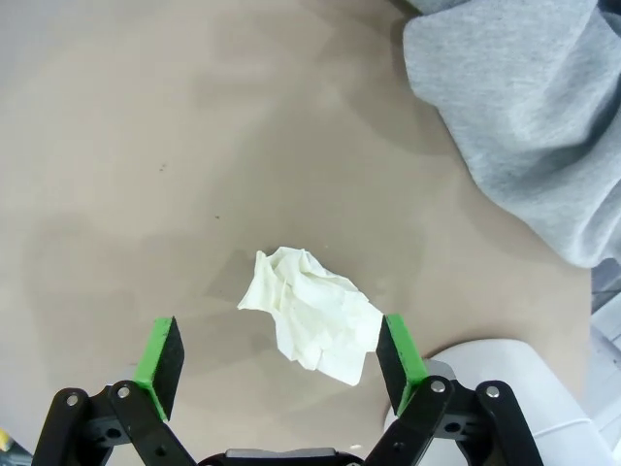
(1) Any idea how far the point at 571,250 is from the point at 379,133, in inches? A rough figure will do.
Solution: The distance is about 5 in.
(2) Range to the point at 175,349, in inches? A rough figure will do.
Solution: It's about 5 in away.
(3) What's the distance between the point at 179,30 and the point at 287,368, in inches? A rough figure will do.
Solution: That's roughly 8 in.
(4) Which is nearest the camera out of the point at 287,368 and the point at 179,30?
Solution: It's the point at 179,30.
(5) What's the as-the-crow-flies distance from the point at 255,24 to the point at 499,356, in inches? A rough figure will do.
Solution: Around 10 in, point to point.
